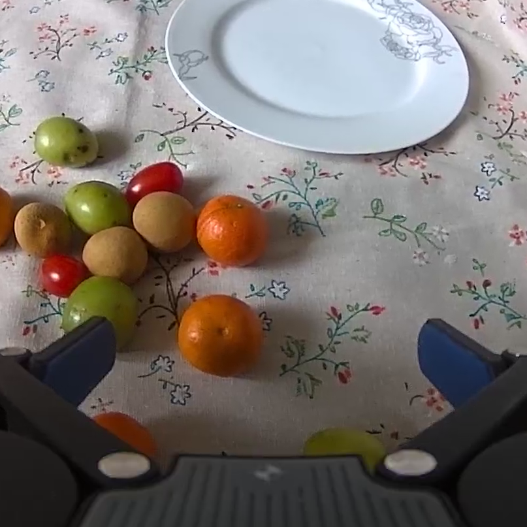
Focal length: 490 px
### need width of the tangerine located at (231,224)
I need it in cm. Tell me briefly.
The tangerine located at (231,224) measures 3.1 cm across.

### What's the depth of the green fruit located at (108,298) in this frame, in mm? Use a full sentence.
From where the picture was taken, the green fruit located at (108,298) is about 187 mm away.

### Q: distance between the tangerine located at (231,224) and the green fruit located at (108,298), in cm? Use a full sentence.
The green fruit located at (108,298) lies at a distance from the tangerine located at (231,224) of about 6.1 cm.

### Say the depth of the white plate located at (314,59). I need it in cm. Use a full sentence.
Along the camera's viewing axis, the white plate located at (314,59) is 31.4 cm out.

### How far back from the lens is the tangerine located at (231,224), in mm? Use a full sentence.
The distance from the camera to the tangerine located at (231,224) is 210 mm.

